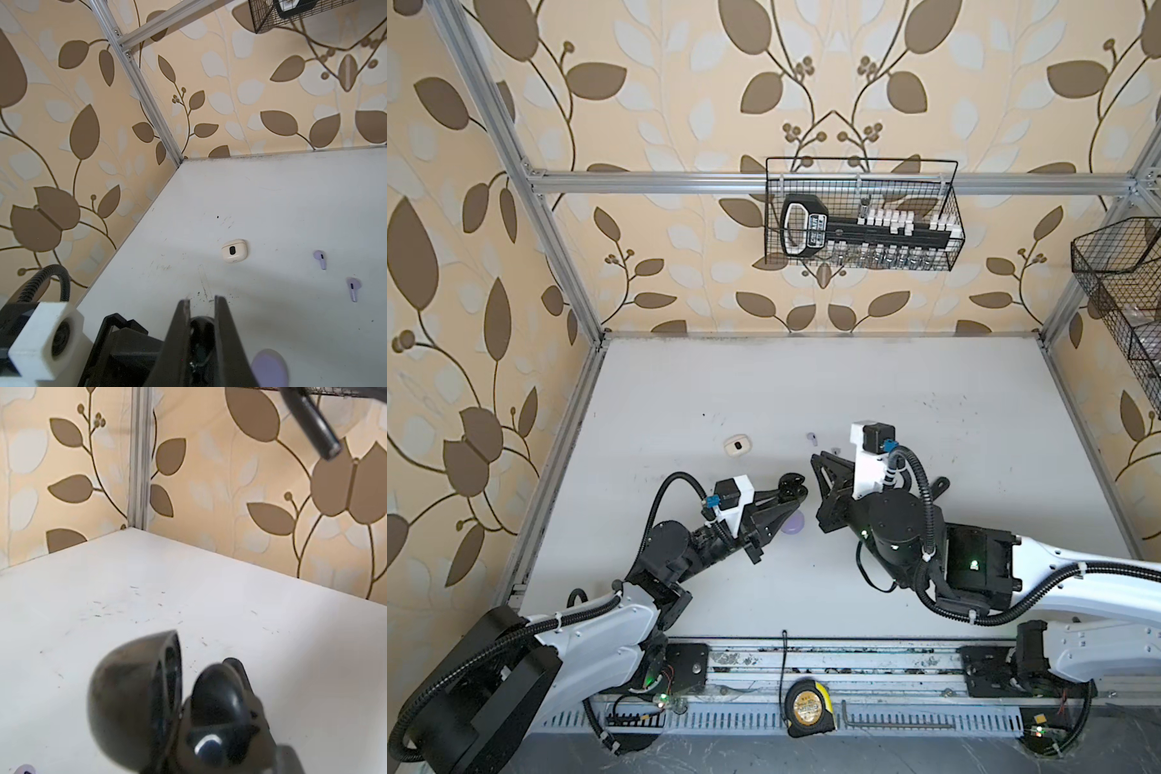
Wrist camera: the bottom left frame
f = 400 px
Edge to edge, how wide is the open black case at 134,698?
0.020 metres.
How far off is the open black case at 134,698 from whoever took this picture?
0.081 metres.
